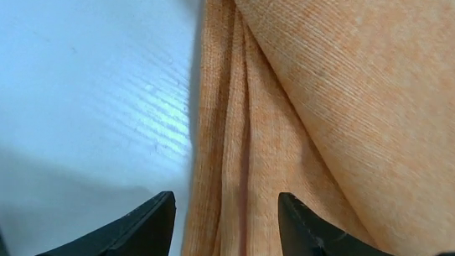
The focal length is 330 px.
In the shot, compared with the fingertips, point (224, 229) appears lower.
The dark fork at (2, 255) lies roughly 98 mm from the fingertips.
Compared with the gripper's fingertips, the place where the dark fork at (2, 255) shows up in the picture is lower.
